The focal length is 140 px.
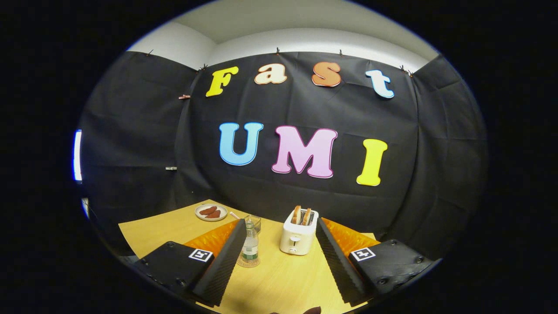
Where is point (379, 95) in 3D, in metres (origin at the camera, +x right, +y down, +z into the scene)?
(0.599, -0.486, 0.651)

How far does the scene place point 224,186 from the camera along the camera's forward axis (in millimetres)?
926

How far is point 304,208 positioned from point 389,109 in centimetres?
88.1

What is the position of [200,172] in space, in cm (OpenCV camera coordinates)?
(-66.2, 8.5, 99.7)

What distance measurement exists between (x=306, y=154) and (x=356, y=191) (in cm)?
37.8

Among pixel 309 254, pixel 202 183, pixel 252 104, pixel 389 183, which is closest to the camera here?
pixel 309 254

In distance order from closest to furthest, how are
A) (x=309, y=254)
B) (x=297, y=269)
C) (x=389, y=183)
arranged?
(x=297, y=269), (x=309, y=254), (x=389, y=183)

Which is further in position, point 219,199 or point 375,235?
point 219,199

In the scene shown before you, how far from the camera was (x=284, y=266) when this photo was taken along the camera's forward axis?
392 millimetres

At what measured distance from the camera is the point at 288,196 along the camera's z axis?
813 millimetres

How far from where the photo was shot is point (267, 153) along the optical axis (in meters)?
0.831

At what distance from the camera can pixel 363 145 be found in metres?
0.702

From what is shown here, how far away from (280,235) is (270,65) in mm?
1247

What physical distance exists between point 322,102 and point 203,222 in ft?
3.371

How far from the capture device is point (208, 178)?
968 mm

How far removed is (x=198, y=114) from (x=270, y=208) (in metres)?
1.007

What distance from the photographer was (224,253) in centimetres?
7.4

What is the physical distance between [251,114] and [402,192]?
3.695 feet

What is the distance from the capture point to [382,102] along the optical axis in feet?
2.130

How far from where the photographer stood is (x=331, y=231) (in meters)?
0.108

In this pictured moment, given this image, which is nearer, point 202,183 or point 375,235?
point 375,235

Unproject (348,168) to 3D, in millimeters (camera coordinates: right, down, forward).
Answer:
(355, 37, 728)
